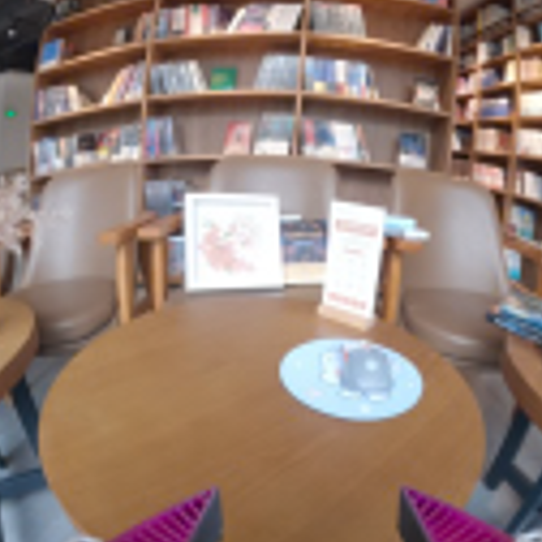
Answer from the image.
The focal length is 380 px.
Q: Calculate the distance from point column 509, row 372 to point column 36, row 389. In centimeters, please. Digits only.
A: 160.3
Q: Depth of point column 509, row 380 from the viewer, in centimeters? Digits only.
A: 54.3
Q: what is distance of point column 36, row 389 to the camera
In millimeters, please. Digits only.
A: 1275
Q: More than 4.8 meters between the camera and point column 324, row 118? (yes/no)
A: No
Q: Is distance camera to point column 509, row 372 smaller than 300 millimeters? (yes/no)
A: No
